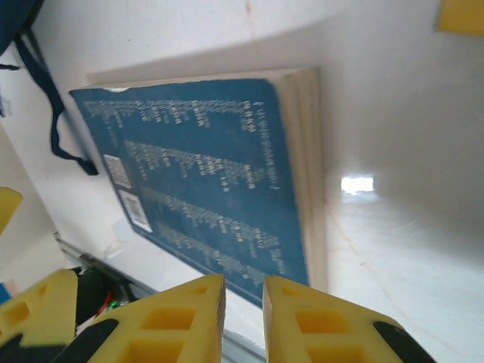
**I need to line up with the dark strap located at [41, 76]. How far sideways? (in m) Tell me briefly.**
0.187 metres to the left, roughly.

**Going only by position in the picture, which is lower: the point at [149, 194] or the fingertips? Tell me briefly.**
The fingertips are lower in the picture.

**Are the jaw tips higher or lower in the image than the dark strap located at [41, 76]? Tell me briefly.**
In the image, the jaw tips appear lower than the dark strap located at [41, 76].

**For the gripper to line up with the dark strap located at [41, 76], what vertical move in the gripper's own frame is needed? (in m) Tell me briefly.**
Should be 0.037 metres up.

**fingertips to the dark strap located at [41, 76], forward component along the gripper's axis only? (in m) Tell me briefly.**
Close to 0.215 metres.

